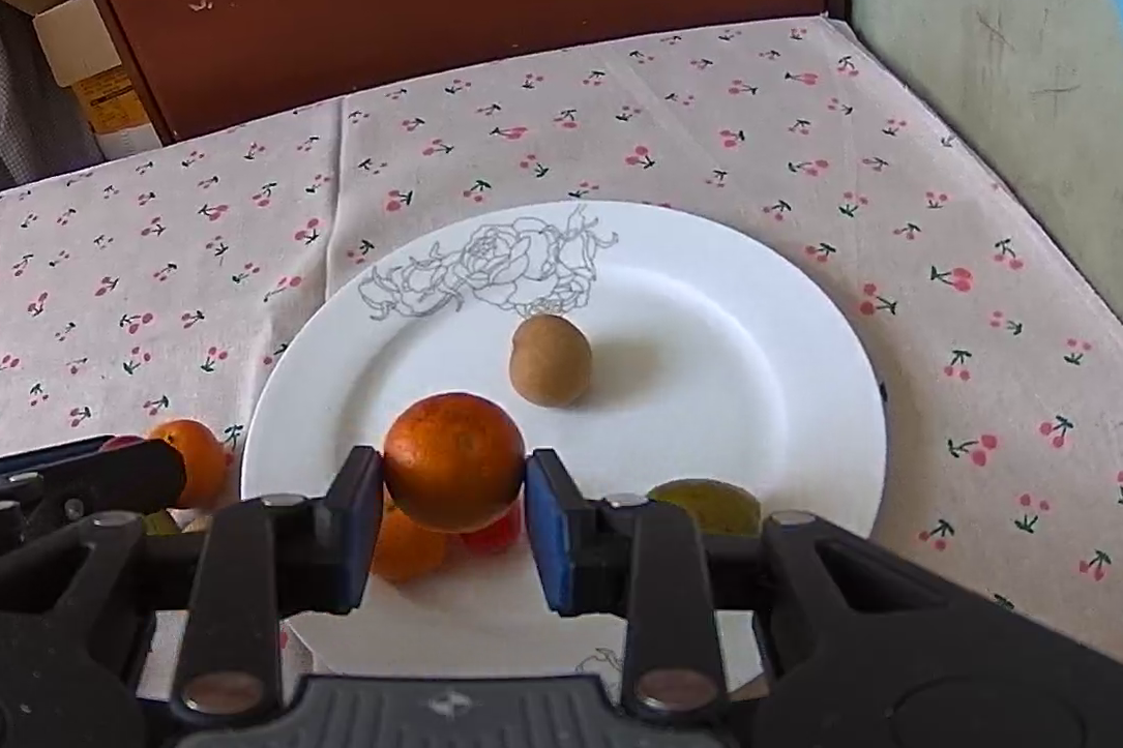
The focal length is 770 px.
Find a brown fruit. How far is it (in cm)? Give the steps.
Location: (548, 348)
Opposite edges: (546, 405), (556, 316)
Size in pixels = √((556 - 546)² + (405 - 316)²) = 90 px
Real size ≈ 2.8 cm
Depth = focal length · real size / size in pixels = 770 · 2.8 / 90 = 24.0 cm
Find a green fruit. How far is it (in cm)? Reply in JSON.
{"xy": [726, 511], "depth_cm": 18.2}
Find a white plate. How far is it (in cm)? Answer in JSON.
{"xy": [731, 371], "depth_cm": 24.2}
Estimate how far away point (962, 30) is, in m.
0.283
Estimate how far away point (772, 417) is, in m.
0.225
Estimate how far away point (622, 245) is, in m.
0.287
